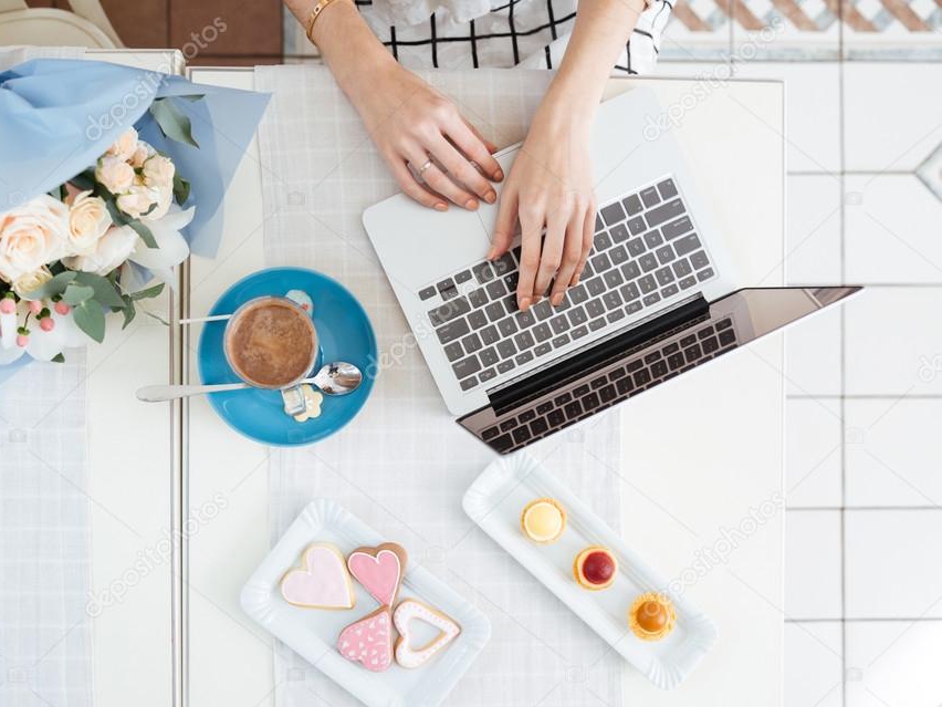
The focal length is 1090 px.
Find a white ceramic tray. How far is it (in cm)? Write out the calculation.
Position in the image: (325, 624)
Endpoints: (271, 552), (452, 688)
Span in the image = sqrt((452 - 271)**2 + (688 - 552)**2) = 226 px
Real span ~ 21.0 cm
Depth = focal length * real span / span in the image = 1090 * 21.0 / 226 = 101.3 cm
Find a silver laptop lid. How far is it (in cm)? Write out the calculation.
Position in the image: (639, 361)
Endpoints: (466, 429), (856, 287)
Span in the image = sqrt((856 - 466)**2 + (429 - 287)**2) = 415 px
Real span ~ 37.7 cm
Depth = focal length * real span / span in the image = 1090 * 37.7 / 415 = 99.0 cm
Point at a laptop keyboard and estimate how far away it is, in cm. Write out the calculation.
Position in the image: (593, 307)
Endpoints: (443, 347), (694, 232)
Span in the image = sqrt((694 - 443)**2 + (347 - 232)**2) = 276 px
Real span ~ 25.4 cm
Depth = focal length * real span / span in the image = 1090 * 25.4 / 276 = 100.3 cm
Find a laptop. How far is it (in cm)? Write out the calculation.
Position in the image: (604, 315)
Endpoints: (414, 330), (858, 289)
Span in the image = sqrt((858 - 414)**2 + (330 - 289)**2) = 446 px
Real span ~ 41.0 cm
Depth = focal length * real span / span in the image = 1090 * 41.0 / 446 = 100.2 cm
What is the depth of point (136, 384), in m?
1.017
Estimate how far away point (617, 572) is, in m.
1.024
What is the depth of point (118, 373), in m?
1.015
